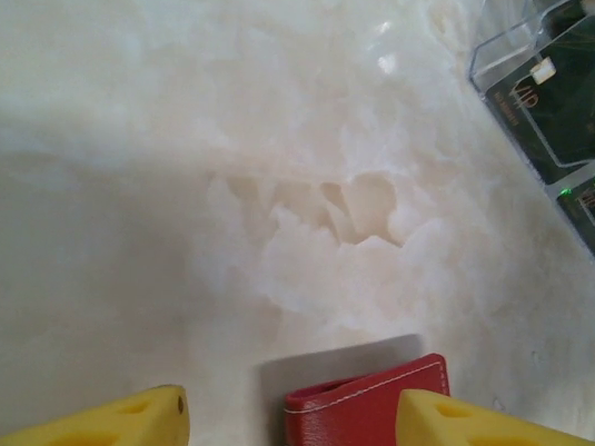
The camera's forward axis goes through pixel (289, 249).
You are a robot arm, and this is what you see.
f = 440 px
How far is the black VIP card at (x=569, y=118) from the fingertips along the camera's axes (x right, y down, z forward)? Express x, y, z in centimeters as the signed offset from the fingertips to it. (14.8, -10.4, 13.6)
